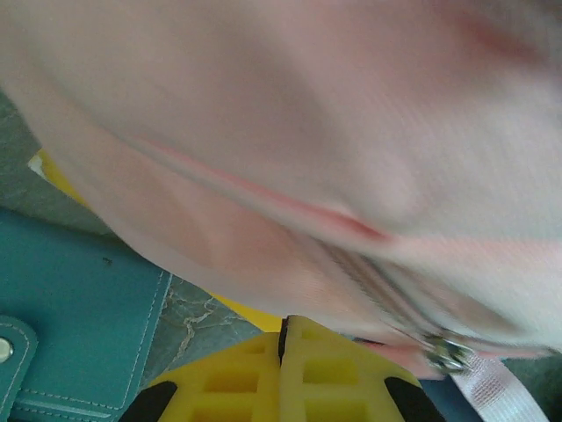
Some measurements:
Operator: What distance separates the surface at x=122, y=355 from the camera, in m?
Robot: approx. 0.137 m
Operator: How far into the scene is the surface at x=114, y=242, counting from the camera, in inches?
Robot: approx. 5.8 in
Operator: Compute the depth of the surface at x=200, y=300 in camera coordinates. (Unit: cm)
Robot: approx. 16.9 cm
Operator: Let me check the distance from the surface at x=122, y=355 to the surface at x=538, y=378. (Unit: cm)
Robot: approx. 25.5 cm
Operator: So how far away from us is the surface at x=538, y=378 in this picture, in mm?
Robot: approx. 225 mm
